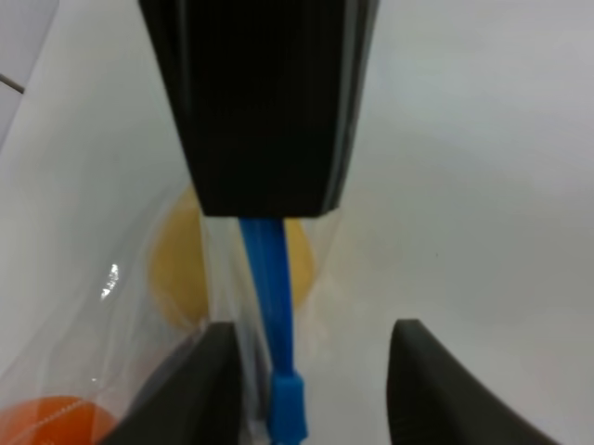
How far off is point <302, 327> from point <538, 83>? (in m) A rough figure will do. I'd say 0.16 m.
How far off is point <540, 358> from point <0, 131>? (in m) A rough figure will do. I'd say 0.40 m.
How far off is point <68, 89> from point <162, 131>? (in m) A rough figure will do. I'd say 0.11 m.
Relative to the camera, is point <68, 89> farther off than point <162, 131>? True or false? True.
camera to point <0, 131> distance pls
(in m) A rough figure will do. Its depth is about 0.43 m.
is point <302, 327> closer than 0.6 m to the camera
True or false? True.
the depth at point <540, 358>? (in m) A rough figure will do. 0.23 m, roughly.
